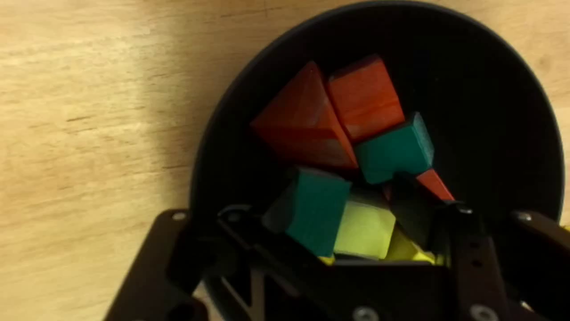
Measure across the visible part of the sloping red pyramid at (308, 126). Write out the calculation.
Actual size: about 3.6 cm
Opposite edges: (268, 144), (335, 114)
Size in pixels = sqrt((335 - 268)^2 + (144 - 114)^2) = 73 px
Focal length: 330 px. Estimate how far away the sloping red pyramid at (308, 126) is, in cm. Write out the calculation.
Depth = focal length * actual size / size in pixels = 330 * 3.6 / 73 = 16.3 cm
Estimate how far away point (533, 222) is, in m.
0.118
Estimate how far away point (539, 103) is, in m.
0.143
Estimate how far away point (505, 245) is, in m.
0.096
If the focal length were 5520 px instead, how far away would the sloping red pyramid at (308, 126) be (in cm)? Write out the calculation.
Depth = focal length * actual size / size in pixels = 5520 * 3.6 / 73 = 272.2 cm
